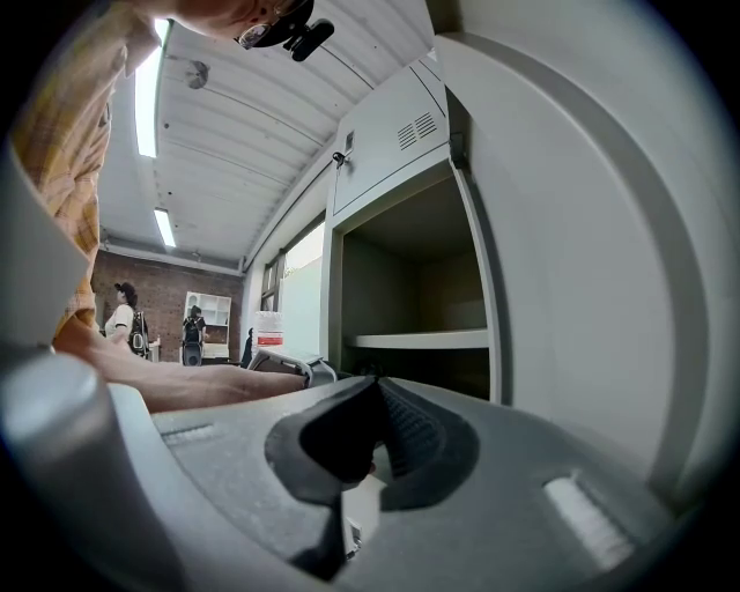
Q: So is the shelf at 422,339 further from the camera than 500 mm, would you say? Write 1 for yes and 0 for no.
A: 0
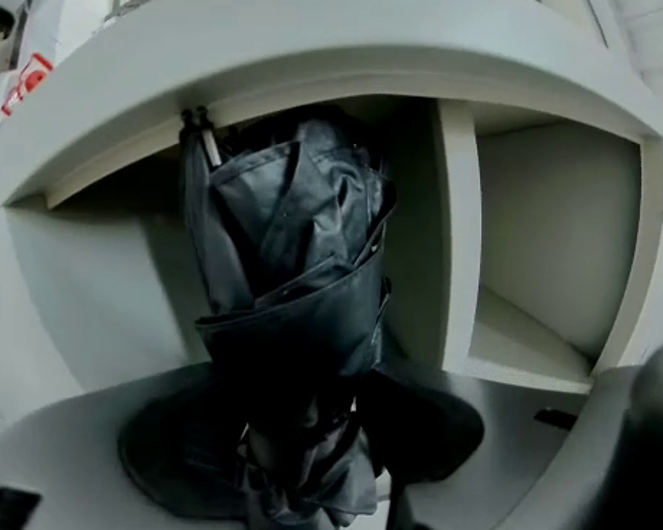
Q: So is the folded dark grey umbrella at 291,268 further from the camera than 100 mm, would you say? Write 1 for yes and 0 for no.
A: 0
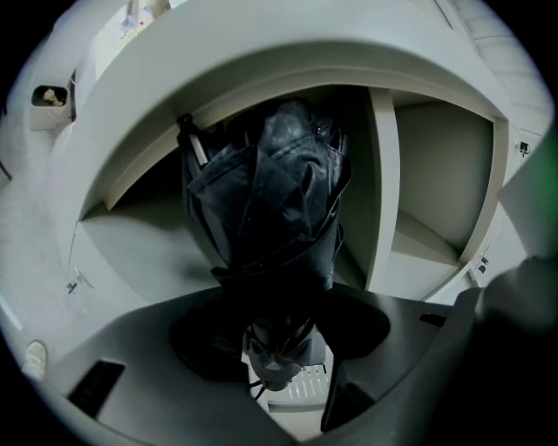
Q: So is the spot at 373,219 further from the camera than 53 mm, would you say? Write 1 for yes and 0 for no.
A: 1
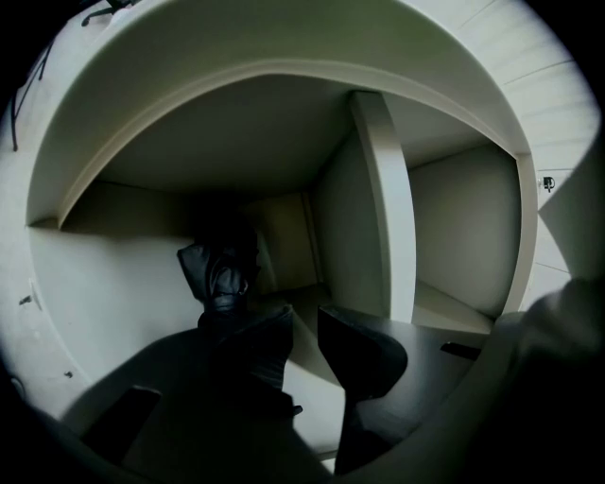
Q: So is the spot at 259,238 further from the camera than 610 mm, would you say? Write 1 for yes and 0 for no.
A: 0
